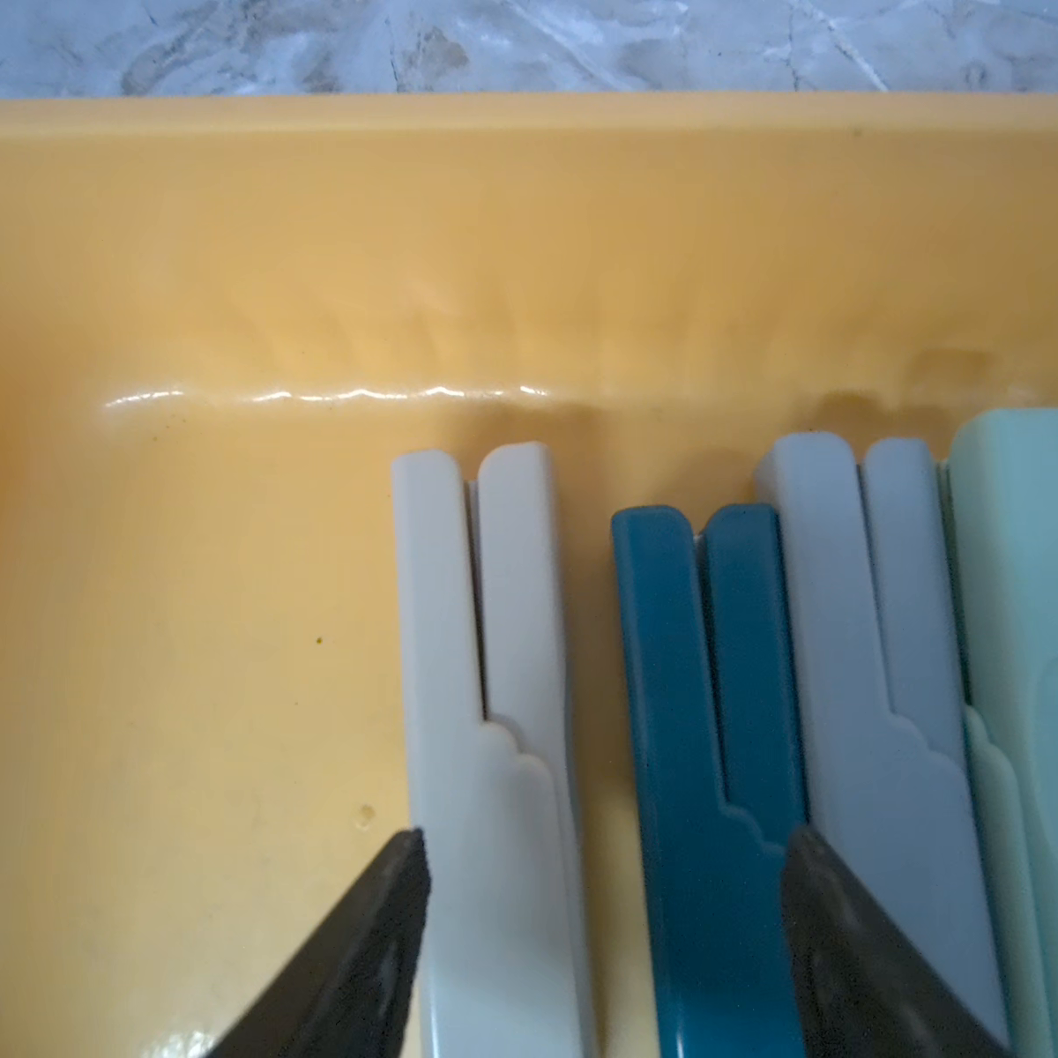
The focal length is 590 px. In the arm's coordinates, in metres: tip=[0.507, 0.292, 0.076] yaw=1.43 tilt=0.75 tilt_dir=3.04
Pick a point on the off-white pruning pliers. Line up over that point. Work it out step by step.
Off-white pruning pliers: pixel (488, 686)
Where the gripper would land: (618, 815)
Error right in the picture ≈ -0.026 m
Error up in the picture ≈ 0.028 m
Picture right, in the arm's axes = (cos(yaw), sin(yaw)) = (cos(1.43), sin(1.43)) = (0.140, 0.990)
Picture up, in the arm's axes = (-sin(yaw), cos(yaw)) = (-0.990, 0.140)
Move = error right × picture right + error up × picture up = -0.026 × (0.140, 0.990) + 0.028 × (-0.990, 0.140) = (-0.031, -0.022) m
New position = tip + move = (0.507, 0.292) + (-0.031, -0.022) = (0.476, 0.270) m
Length of the move = √((-0.031)² + (-0.022)²) = 0.038 m
Lined up before the move (within 0.02 m)? 0.038 ≥ 0.02, so no
